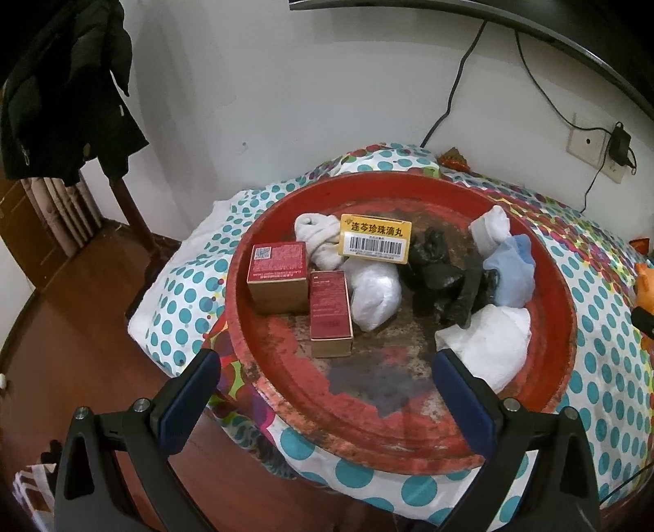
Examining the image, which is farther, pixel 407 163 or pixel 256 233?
pixel 407 163

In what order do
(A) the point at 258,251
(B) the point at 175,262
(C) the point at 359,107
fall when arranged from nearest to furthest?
1. (A) the point at 258,251
2. (C) the point at 359,107
3. (B) the point at 175,262

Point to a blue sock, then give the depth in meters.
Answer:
(511,274), 0.164 meters

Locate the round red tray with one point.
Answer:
[552, 286]

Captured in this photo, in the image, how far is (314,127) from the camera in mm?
480

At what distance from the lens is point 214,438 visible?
0.656 metres

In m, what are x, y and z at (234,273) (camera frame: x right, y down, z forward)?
(-0.073, -0.003, 0.193)

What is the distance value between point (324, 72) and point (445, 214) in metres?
0.367

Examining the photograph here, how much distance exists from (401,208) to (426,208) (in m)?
0.037

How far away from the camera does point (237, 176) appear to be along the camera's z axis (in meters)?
0.672

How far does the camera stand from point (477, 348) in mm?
134

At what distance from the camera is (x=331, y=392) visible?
16.4cm

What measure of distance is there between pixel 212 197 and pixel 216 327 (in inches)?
28.72

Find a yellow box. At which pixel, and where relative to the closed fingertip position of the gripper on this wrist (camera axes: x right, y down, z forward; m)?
[374,237], offset (0.034, -0.063, 0.041)

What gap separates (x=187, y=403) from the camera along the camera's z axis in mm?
72

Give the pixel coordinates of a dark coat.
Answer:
(61, 90)

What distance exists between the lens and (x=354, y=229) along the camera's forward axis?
0.174 meters

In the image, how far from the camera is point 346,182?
0.303m

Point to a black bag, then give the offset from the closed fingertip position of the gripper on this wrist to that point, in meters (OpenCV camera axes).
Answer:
(441, 282), offset (0.080, -0.031, 0.031)

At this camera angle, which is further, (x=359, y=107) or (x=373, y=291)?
(x=359, y=107)

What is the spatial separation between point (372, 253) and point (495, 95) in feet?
1.350

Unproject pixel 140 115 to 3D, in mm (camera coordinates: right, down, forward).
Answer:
(-703, -616, 609)
